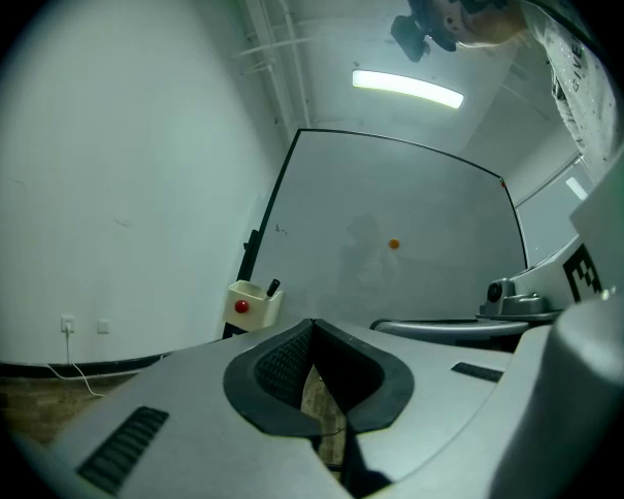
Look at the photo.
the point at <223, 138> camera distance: 139.3 cm
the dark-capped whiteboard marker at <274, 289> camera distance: 36.6 cm
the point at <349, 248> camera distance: 50.3 cm
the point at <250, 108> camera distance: 161.1 cm
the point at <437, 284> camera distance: 45.3 cm
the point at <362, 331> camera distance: 8.9 cm
